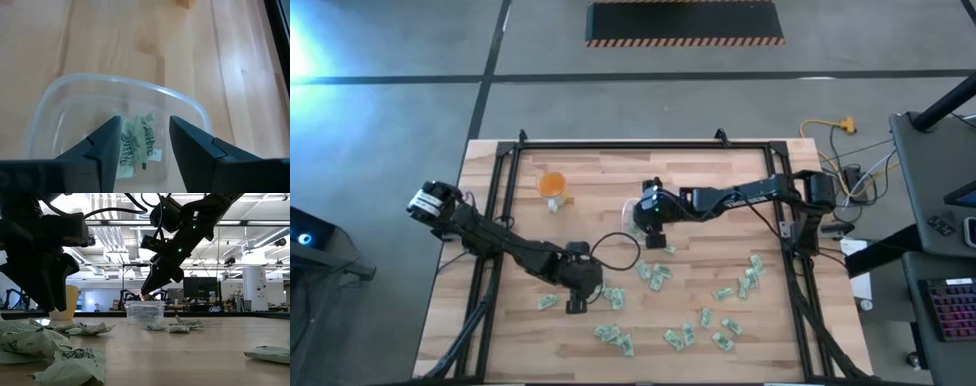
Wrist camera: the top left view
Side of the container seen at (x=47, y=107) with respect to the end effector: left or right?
Left.
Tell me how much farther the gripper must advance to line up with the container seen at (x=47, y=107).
5.1 cm ahead.
